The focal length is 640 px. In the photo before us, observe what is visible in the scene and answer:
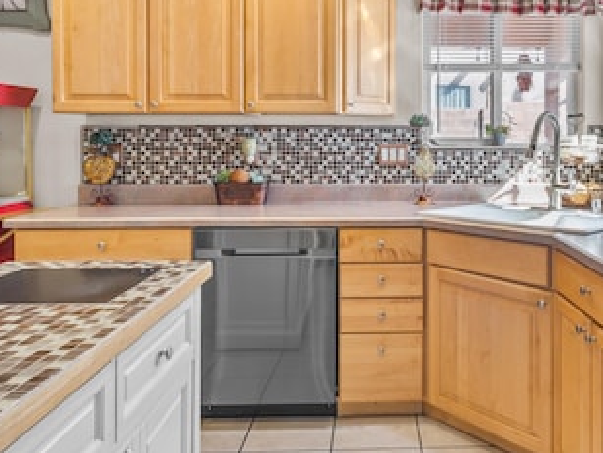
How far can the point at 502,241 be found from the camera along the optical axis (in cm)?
235

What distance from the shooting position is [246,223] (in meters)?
2.78

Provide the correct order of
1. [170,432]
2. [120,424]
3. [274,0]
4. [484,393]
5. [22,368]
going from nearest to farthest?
[22,368], [120,424], [170,432], [484,393], [274,0]

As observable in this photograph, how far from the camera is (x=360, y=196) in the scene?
3367 mm

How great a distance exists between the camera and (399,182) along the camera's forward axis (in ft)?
11.0

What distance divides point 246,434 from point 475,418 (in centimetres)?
94

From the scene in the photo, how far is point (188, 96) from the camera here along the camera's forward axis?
3.10m

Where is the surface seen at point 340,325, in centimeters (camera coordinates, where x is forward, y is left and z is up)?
(283, -18, -42)

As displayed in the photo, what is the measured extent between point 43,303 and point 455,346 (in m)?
1.72

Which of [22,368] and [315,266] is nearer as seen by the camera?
[22,368]

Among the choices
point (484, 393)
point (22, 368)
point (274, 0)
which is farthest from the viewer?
point (274, 0)

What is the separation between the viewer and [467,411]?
2.60m

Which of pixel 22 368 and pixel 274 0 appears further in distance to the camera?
pixel 274 0

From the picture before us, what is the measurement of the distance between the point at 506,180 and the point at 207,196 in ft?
5.12

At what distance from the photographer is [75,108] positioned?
10.4ft

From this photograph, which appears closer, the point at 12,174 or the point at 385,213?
the point at 385,213

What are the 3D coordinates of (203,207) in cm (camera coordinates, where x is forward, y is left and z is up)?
(327, 46, 10)

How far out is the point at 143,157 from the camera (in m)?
3.46

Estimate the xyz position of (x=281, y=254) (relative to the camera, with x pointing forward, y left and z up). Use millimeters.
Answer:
(2799, 71, -113)

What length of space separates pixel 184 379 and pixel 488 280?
128 centimetres

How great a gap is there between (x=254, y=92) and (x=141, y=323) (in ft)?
6.42

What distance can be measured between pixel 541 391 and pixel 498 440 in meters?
0.33

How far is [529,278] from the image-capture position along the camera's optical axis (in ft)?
7.42
